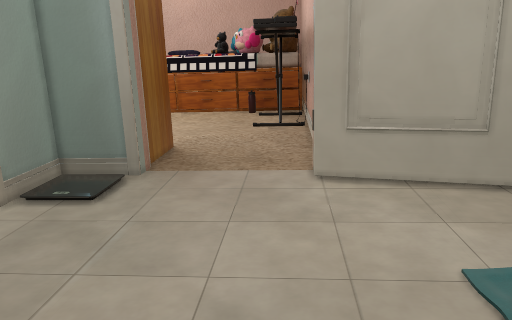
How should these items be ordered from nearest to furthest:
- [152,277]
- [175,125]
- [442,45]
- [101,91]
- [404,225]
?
[152,277], [404,225], [442,45], [101,91], [175,125]

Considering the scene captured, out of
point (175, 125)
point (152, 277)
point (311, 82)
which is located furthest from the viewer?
point (175, 125)

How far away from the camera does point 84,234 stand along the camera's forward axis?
1177mm

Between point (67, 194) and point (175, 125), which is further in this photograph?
point (175, 125)

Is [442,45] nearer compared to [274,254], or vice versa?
[274,254]

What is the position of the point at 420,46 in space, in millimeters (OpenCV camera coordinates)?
(602, -415, 1430)

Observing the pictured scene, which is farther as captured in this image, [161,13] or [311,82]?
[311,82]

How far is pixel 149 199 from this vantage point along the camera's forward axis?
1.466 meters

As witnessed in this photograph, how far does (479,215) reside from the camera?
1.228 m

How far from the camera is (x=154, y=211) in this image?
1344mm

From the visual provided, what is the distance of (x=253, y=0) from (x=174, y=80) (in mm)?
1621

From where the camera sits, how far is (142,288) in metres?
0.883

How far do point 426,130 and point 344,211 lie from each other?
0.498m

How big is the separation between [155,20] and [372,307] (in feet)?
6.019

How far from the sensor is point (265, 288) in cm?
86.8

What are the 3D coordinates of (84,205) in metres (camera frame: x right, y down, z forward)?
(-0.624, 0.166, 1.423)

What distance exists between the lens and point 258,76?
154.06 inches

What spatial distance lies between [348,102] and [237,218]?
0.662 metres

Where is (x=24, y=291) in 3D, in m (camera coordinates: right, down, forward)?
(-0.524, 0.298, 0.885)

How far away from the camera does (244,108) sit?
402.3 cm

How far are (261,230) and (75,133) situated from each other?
42.94 inches

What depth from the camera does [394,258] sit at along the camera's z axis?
98.1 cm

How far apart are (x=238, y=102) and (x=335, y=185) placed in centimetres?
259.1
